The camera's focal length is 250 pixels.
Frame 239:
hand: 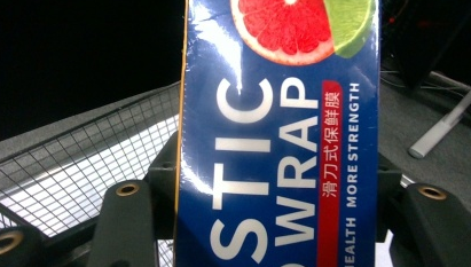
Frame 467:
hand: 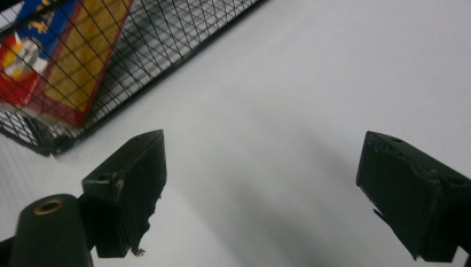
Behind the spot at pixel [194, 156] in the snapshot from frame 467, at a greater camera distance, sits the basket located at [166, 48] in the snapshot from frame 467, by 0.07 m.
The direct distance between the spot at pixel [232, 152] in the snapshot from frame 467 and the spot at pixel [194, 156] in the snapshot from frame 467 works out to 0.03 m.
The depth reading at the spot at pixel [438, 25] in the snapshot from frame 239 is 1.25 m.
